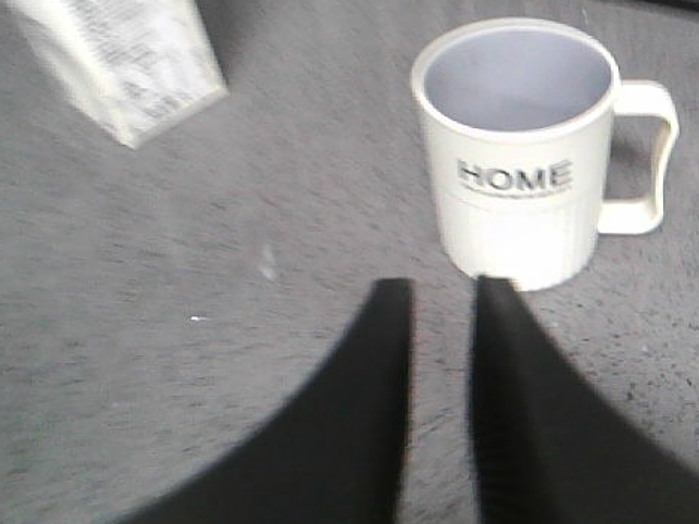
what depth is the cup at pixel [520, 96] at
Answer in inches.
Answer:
The cup at pixel [520, 96] sits about 13.8 in away.
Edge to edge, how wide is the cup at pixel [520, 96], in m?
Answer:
Around 0.107 m, I'd say.
